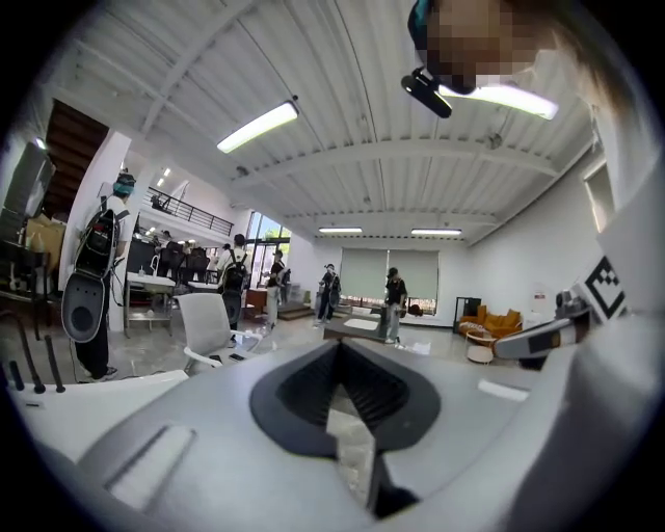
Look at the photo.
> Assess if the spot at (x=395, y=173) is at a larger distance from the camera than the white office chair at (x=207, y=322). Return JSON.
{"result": true}
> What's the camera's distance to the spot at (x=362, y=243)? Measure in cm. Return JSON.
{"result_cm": 501}
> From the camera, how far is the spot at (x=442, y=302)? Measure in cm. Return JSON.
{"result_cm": 423}
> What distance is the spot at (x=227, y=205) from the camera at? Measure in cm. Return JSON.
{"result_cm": 483}
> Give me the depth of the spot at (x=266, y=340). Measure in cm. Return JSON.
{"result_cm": 236}
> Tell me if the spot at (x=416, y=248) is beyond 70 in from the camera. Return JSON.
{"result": true}
